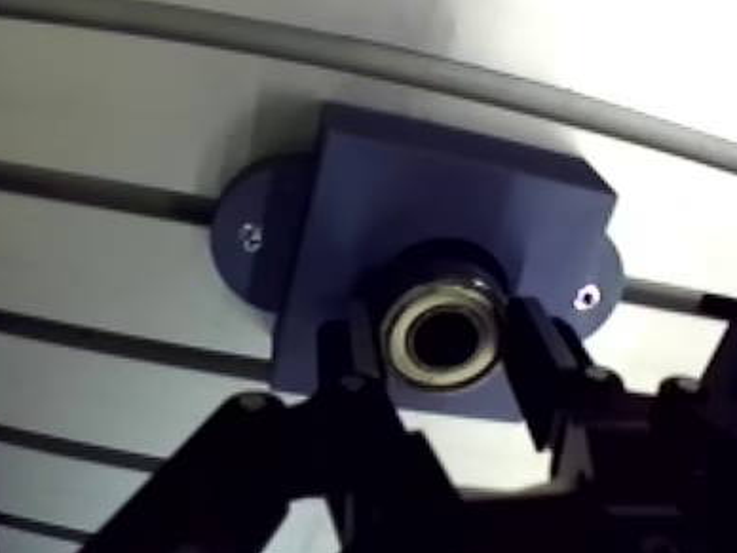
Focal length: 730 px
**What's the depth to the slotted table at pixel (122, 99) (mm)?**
177 mm

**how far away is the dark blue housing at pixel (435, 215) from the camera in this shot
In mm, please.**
173 mm

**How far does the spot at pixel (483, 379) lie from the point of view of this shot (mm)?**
179 mm

